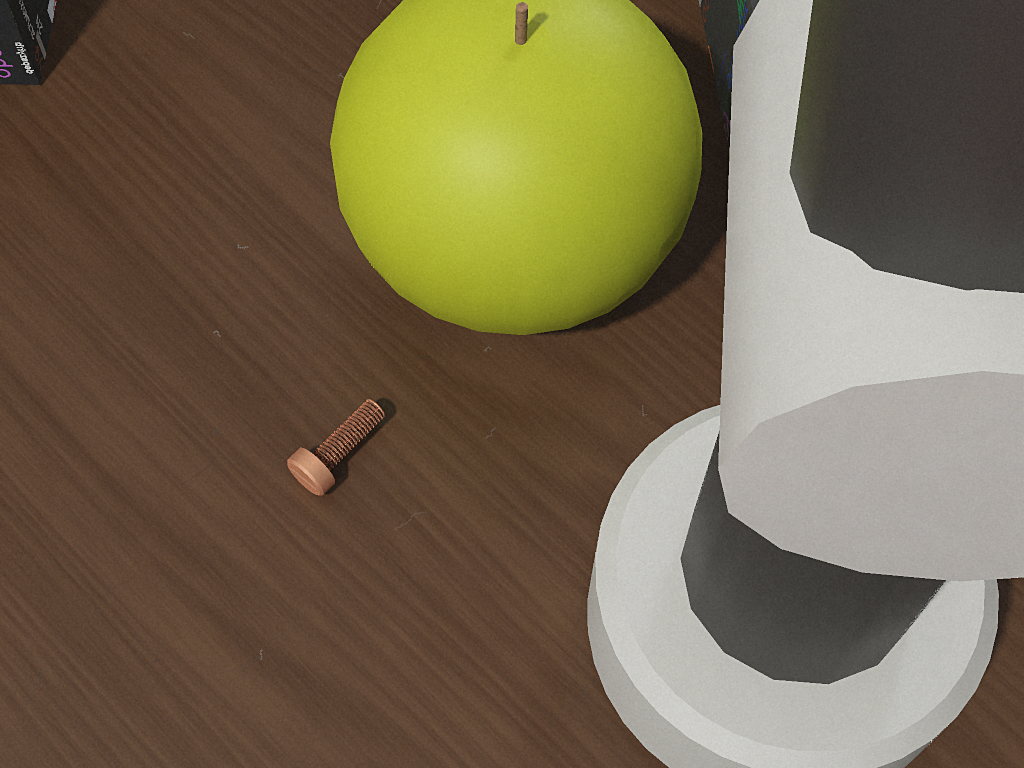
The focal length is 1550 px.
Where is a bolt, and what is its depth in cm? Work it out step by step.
Position in the image: (333, 449)
Opposite edges: (300, 482), (377, 405)
Size in the image = sqrt((377 - 300)**2 + (482 - 405)**2) = 109 px
Actual size ~ 2.5 cm
Depth = focal length * actual size / size in the image = 1550 * 2.5 / 109 = 35.6 cm
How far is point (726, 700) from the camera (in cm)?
30.1
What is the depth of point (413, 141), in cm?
32.0
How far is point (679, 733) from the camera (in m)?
0.30
